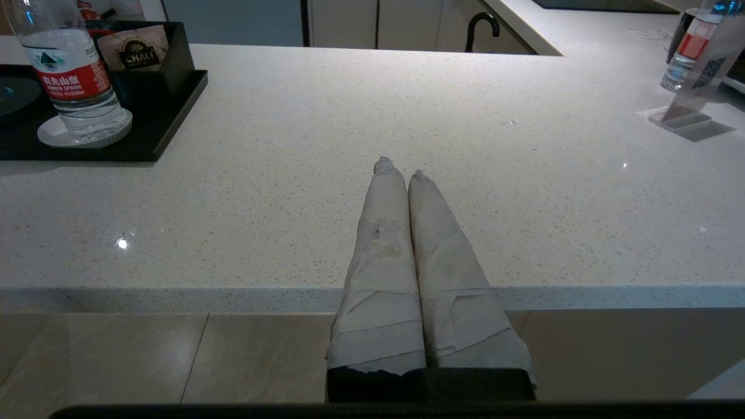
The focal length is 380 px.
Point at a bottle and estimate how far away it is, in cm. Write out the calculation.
Position in the image: (48, 24)
Edge pixels: (40, 81), (97, 52)
Size in the image = √((97 − 40)² + (81 − 52)²) = 64 px
Physical size ≈ 6.6 cm
Distance = focal length × physical size ÷ size in the image = 380 × 6.6 ÷ 64 = 39.2 cm
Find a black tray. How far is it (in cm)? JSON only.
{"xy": [141, 147], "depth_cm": 46.4}
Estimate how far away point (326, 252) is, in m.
0.358
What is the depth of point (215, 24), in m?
1.651
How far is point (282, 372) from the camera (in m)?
1.152
